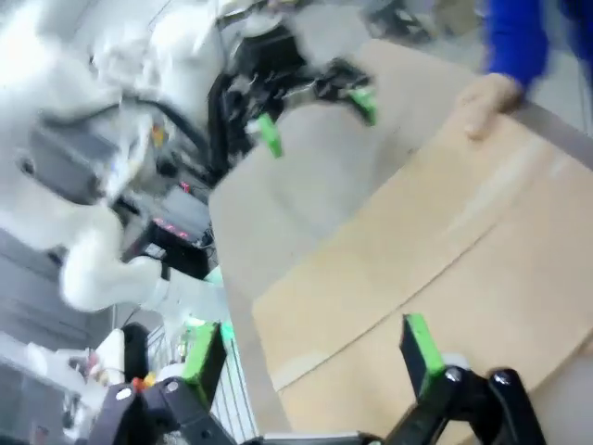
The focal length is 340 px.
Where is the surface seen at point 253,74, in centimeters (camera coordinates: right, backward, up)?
(-4.7, -33.5, 16.9)

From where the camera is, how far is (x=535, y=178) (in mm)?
239

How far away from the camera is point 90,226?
0.60 m

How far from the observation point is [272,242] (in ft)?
1.93

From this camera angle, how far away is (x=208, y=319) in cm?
73.3

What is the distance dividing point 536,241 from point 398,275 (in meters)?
0.12

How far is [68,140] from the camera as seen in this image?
386.8cm

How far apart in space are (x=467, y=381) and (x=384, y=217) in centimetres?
24.4

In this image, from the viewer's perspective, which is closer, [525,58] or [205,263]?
[525,58]

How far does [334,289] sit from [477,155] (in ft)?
0.64

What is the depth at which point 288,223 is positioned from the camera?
0.58 meters

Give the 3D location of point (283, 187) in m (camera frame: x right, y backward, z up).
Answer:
(-0.027, -0.646, 0.082)

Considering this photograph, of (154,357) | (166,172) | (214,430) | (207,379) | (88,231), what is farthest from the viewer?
(166,172)

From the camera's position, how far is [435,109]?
0.49 m

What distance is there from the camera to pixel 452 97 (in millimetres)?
474

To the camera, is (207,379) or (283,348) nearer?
(207,379)

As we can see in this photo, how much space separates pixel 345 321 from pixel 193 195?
2115 mm

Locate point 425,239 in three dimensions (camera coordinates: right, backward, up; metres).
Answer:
(0.114, -0.283, -0.008)

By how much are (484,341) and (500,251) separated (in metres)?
0.07

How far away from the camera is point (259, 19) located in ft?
1.03

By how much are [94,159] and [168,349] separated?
176.32 inches

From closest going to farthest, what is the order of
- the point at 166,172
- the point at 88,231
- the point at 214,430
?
the point at 214,430, the point at 88,231, the point at 166,172

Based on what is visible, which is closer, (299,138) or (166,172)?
(299,138)
